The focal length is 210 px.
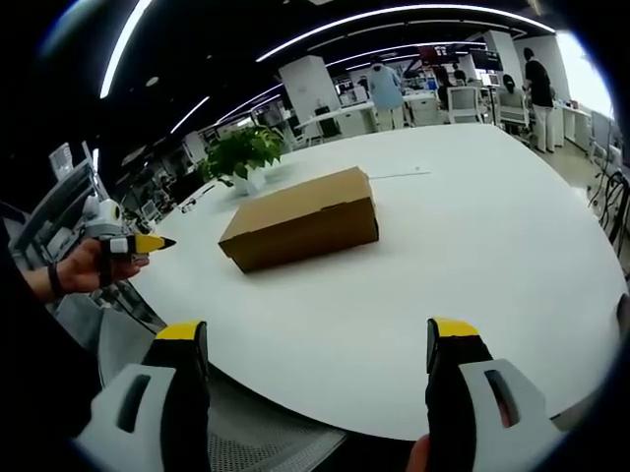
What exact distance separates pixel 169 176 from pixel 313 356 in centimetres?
643.2

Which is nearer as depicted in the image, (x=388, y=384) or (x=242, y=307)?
(x=388, y=384)

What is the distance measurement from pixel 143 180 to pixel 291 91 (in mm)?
4856

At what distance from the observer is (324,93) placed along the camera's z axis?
4.586 meters

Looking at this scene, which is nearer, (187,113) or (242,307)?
(242,307)

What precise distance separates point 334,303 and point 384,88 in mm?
2737

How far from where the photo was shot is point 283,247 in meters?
0.372

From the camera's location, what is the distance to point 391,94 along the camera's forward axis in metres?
2.079

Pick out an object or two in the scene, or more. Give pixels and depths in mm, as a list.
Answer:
- plant (239, 155): 726 mm

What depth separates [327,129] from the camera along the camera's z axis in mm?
4281

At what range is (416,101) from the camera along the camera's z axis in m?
2.174

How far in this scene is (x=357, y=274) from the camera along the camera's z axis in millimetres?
314

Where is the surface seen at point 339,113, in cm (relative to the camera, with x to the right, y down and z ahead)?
(36.6, -187.7, 286.9)

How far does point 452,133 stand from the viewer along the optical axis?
677 millimetres

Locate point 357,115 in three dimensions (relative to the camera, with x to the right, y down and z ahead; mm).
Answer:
(644, -1802, 2780)

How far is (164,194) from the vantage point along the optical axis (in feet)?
15.426

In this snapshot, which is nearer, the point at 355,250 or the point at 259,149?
the point at 355,250

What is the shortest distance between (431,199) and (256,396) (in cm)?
47.4
